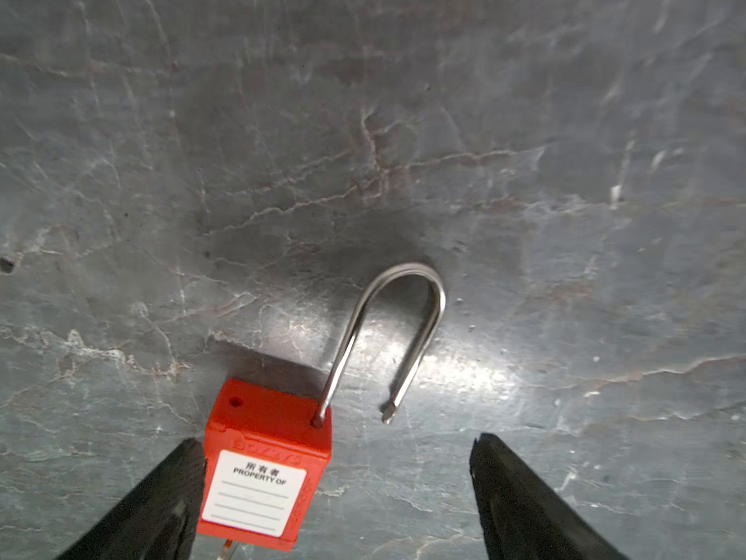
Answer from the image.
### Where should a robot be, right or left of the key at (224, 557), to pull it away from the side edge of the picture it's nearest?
right

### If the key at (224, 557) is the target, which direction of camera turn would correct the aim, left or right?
left

